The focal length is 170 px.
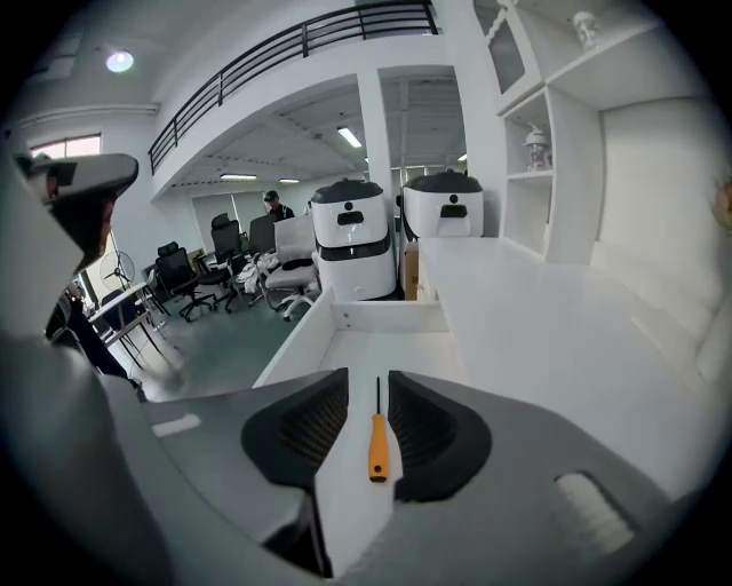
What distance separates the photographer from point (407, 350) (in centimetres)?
34.8

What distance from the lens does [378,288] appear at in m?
1.243

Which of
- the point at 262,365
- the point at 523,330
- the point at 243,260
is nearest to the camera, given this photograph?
the point at 523,330

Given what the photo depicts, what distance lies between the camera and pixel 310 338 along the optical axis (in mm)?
307

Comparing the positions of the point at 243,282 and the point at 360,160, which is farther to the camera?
the point at 360,160

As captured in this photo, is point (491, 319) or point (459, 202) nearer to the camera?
point (491, 319)

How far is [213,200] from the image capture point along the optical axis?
3889 millimetres

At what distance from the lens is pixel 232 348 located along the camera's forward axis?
128.9cm

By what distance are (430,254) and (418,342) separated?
278 mm

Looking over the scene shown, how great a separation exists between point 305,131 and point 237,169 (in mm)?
2422

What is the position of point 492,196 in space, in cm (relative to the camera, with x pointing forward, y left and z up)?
(95.4, -87.8, 63.3)

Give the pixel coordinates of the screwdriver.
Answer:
[378, 448]

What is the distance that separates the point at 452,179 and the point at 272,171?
5.281 metres

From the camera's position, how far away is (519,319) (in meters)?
0.206

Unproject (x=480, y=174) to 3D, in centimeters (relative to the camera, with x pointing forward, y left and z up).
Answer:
(105.5, -90.1, 88.4)

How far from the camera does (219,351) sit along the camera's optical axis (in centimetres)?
124.8

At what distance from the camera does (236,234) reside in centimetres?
186.1

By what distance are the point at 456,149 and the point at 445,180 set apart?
4.678 m
